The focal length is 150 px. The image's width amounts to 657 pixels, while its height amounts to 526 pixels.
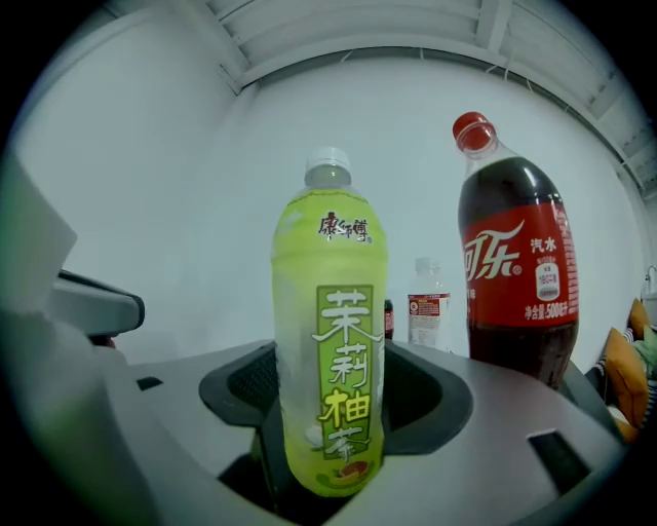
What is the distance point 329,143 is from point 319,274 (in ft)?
2.12

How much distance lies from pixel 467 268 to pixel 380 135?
0.64 m

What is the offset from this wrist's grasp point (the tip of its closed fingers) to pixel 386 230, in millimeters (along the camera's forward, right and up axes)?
(306, 164, 143)

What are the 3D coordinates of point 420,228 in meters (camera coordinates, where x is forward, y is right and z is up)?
(0.390, 0.250, 0.096)

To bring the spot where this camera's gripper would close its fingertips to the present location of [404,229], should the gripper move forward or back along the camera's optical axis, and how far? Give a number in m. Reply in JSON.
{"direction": "forward", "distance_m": 0.294}

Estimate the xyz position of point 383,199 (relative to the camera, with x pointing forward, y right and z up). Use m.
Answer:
(0.428, 0.158, 0.187)

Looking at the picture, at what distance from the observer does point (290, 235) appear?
6.4 centimetres

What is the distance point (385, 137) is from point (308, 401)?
0.69 m

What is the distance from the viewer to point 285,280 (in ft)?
0.21

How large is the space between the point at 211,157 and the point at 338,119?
73.8 cm

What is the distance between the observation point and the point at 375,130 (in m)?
0.47

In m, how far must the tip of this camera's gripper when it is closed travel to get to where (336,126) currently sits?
0.74

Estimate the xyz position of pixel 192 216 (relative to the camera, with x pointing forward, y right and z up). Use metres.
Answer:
(0.616, -0.697, 0.237)

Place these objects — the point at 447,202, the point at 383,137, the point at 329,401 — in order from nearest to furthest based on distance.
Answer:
the point at 329,401
the point at 447,202
the point at 383,137

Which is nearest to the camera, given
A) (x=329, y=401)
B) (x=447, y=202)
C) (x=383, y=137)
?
(x=329, y=401)

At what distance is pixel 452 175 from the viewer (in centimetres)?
38.4

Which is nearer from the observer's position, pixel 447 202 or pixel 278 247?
pixel 278 247

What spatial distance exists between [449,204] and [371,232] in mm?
483

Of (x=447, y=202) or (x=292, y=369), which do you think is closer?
(x=292, y=369)

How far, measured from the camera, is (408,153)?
431 mm

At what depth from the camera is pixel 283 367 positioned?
0.207ft

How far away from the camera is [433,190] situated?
39.4 cm

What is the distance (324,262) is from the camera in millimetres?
58

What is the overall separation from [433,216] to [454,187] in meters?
0.14

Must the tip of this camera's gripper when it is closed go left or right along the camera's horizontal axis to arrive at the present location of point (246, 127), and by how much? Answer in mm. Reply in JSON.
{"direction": "left", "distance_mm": 478}

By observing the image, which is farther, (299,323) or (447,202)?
(447,202)

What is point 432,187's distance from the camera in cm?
39.6
